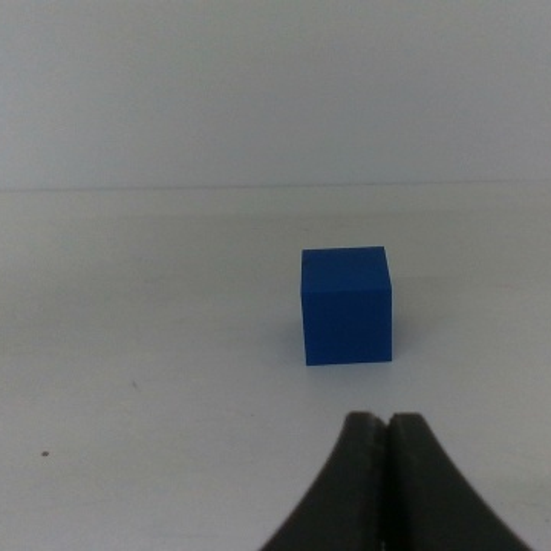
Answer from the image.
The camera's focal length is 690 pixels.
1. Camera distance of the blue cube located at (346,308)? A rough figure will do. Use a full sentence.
The blue cube located at (346,308) has a depth from the camera of 0.38 m.
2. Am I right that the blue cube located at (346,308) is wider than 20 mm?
yep
